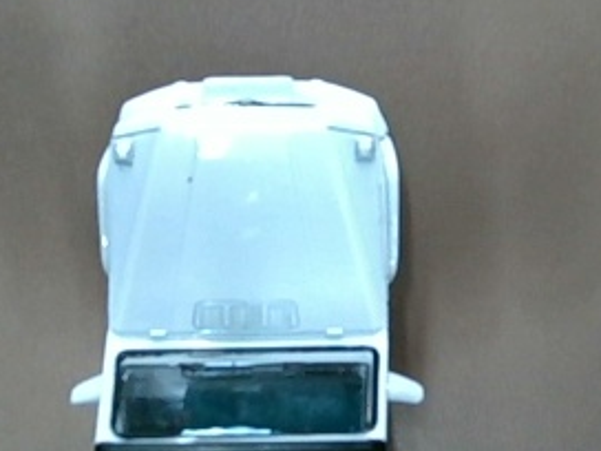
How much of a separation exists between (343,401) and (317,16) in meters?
0.070

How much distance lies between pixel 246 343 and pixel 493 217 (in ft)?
0.193

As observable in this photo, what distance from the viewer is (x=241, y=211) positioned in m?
0.134

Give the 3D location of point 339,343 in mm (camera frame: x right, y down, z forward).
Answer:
(6, 18, 135)

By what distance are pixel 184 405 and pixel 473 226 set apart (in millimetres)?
68

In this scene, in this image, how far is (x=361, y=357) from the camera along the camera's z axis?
134 millimetres

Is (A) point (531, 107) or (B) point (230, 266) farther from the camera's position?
(A) point (531, 107)

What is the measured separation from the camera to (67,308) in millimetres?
170

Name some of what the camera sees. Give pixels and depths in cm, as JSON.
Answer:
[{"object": "jeep", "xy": [248, 253], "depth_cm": 13.5}]

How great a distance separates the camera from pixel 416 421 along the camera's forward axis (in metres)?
0.176

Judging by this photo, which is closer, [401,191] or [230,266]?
[230,266]

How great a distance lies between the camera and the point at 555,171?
0.538 ft

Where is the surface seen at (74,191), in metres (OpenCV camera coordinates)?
(-0.043, -0.007, 0.164)

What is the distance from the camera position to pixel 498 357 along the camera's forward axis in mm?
173

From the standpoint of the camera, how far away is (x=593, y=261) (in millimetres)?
168

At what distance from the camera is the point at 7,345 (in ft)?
0.563

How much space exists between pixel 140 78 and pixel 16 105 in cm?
2.4

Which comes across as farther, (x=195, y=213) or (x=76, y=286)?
(x=76, y=286)
